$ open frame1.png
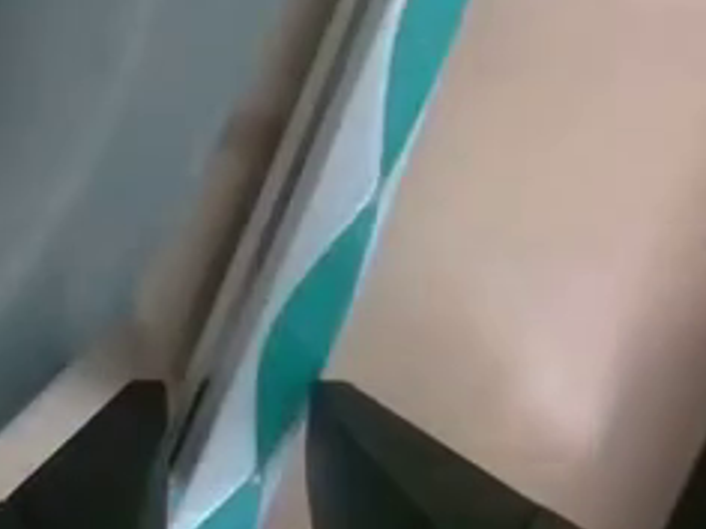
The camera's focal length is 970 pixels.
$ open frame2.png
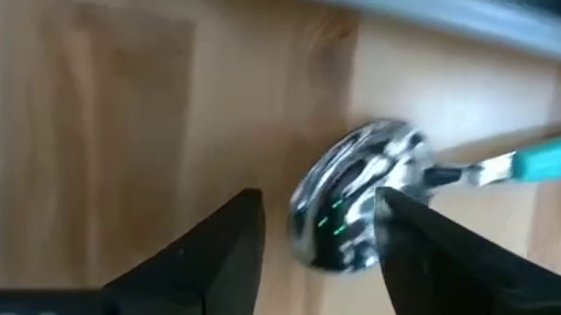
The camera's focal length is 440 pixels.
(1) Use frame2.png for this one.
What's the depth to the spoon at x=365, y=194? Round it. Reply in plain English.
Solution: Looking through the camera, the spoon at x=365, y=194 is about 10 cm away.
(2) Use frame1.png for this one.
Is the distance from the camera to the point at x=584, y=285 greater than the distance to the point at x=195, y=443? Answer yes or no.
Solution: Yes.
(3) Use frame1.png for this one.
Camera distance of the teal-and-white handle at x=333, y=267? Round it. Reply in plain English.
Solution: Looking through the camera, the teal-and-white handle at x=333, y=267 is about 11 cm away.
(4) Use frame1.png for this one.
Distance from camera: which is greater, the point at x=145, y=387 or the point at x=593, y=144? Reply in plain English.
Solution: In terms of distance to the camera, between the point at x=145, y=387 and the point at x=593, y=144 the larger belongs to the point at x=593, y=144.
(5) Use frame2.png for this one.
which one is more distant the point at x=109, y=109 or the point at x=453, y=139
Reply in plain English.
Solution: Of the point at x=109, y=109 and the point at x=453, y=139, the one farther from the camera is the point at x=453, y=139.
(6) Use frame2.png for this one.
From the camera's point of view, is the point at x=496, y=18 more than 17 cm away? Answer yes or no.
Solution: No.
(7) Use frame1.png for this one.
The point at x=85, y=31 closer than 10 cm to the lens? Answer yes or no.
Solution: Yes.
